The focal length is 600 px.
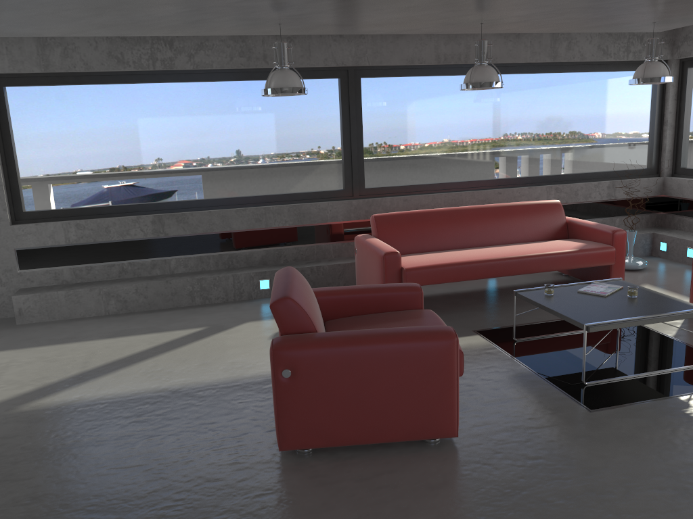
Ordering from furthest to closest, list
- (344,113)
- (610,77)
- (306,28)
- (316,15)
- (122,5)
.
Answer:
(610,77) > (344,113) > (306,28) > (316,15) > (122,5)

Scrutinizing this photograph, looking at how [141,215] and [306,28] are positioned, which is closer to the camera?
[306,28]

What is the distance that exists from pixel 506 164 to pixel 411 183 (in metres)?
1.28

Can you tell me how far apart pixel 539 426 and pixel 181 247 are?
172 inches

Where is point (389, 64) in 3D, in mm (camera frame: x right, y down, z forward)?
(484, -2199, 6760)

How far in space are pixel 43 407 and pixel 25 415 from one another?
0.45ft

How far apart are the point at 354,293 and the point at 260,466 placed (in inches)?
55.0

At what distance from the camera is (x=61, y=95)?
20.2 feet

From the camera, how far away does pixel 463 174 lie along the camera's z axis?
24.3ft

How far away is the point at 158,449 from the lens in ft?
11.5

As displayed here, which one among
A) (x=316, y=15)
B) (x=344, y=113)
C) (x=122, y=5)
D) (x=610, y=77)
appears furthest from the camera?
(x=610, y=77)

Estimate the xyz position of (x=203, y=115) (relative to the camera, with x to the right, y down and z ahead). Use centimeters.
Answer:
(-156, -156, 652)

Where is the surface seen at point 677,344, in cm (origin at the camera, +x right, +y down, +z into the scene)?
(262, 67, 474)

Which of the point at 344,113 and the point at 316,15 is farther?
the point at 344,113

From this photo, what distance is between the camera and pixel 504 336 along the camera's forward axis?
5098 mm

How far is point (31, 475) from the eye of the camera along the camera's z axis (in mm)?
3288

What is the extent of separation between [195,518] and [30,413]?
1.85m

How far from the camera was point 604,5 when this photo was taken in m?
4.71

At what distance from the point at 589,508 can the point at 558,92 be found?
19.4 ft

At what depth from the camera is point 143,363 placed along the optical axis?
4.84m

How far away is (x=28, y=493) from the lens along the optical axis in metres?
3.12

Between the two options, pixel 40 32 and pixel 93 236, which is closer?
pixel 40 32

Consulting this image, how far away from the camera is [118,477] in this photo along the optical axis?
3.23 meters
